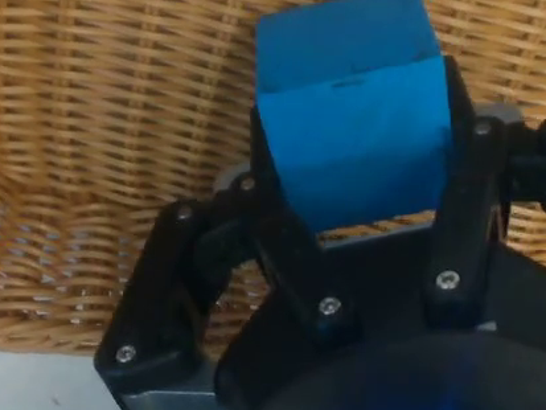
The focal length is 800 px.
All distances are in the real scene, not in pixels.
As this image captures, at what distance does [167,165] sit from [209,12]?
0.06 metres

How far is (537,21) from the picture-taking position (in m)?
0.27

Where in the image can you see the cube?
[351, 114]

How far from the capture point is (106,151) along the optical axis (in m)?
0.29

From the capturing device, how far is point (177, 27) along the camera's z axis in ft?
0.88

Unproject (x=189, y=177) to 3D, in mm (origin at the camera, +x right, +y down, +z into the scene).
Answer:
(-31, -10, 297)

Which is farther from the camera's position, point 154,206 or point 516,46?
point 154,206

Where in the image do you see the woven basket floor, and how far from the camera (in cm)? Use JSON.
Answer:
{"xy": [101, 95], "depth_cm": 27.8}

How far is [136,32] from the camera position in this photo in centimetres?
26.7

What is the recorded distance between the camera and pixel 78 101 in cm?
28.0

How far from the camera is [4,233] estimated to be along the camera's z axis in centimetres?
28.4

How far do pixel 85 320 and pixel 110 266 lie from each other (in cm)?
2.5

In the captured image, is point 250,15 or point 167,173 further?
point 167,173

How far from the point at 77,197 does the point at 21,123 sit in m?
0.03

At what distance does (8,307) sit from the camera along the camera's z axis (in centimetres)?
26.8

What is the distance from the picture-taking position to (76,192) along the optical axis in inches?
11.76

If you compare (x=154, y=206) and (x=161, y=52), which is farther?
(x=154, y=206)

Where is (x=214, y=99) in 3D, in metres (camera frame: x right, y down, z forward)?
(-0.020, -0.037, 0.281)

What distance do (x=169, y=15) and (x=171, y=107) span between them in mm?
33
